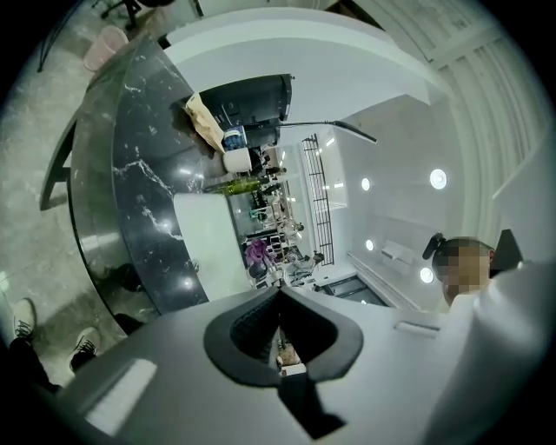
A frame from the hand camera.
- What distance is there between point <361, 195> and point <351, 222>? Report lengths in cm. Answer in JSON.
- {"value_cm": 163.1}
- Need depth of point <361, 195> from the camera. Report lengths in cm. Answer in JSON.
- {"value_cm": 511.2}
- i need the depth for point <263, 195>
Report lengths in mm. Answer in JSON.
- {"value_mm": 4657}
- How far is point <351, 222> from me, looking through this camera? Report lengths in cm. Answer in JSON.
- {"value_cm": 623.1}
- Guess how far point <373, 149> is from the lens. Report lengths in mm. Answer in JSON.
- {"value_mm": 3840}
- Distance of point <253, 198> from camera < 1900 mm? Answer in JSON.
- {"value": false}
